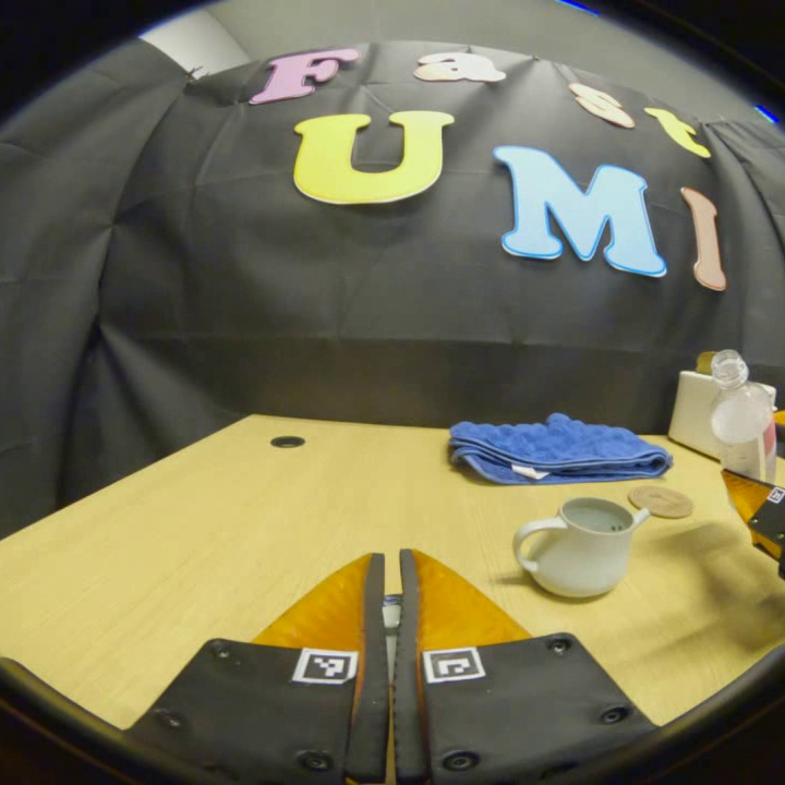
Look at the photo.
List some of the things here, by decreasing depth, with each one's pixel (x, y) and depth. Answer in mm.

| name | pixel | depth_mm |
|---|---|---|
| yellow letter U | [324, 170] | 560 |
| blue letter M | [542, 188] | 550 |
| blue towel | [560, 449] | 477 |
| round wooden coaster | [661, 502] | 329 |

